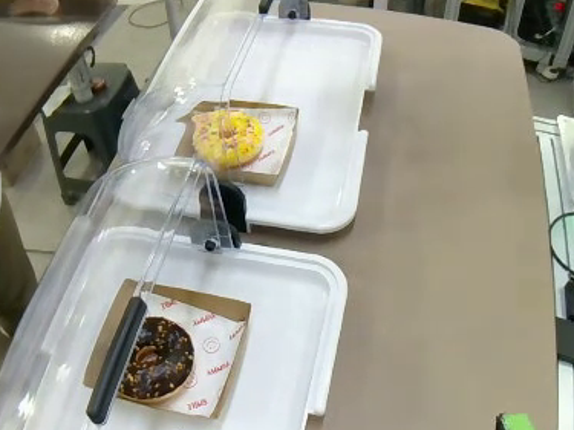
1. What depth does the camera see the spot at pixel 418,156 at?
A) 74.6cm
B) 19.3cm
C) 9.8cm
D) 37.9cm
A
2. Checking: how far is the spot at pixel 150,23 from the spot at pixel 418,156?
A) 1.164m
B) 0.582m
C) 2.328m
C
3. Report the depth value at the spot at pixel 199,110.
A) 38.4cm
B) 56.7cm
B
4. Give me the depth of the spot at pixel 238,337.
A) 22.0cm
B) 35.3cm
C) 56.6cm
C
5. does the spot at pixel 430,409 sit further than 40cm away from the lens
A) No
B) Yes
B
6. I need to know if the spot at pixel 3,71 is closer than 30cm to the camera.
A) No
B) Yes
A
